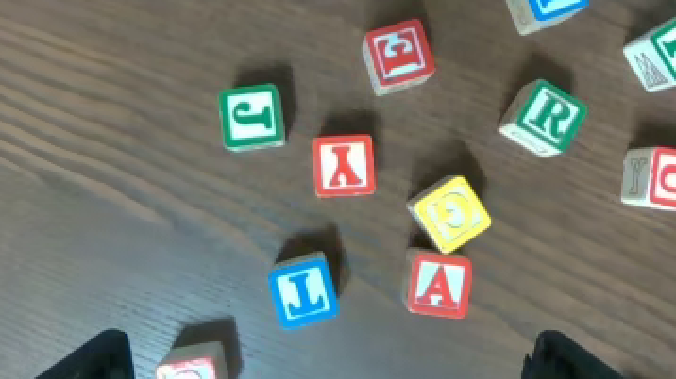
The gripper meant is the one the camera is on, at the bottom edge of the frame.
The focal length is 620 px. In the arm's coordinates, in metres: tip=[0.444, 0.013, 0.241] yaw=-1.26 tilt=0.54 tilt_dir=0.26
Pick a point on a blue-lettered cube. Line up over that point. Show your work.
Blue-lettered cube: at (303, 280)
Going straight down, the gripper lands at: (309, 245)
Error right in the image: about -0.003 m
Error up in the image: about -0.015 m
Image right, in the arm's axes = (cos(yaw), sin(yaw)) = (cos(-1.26), sin(-1.26)) = (0.306, -0.952)
Image up, in the arm's axes = (-sin(yaw), cos(yaw)) = (0.952, 0.306)
Move = error right * image right + error up * image up = -0.003 * (0.306, -0.952) + (-0.015) * (0.952, 0.306) = (-0.015, -0.002) m
Goal = tip + move = (0.444, 0.013) + (-0.015, -0.002) = (0.429, 0.011) m
Distance to move = sqrt((-0.015)^2 + (-0.002)^2) = 0.015 m
Lined up already (within 0.02 m)? 0.015 < 0.02, so yes
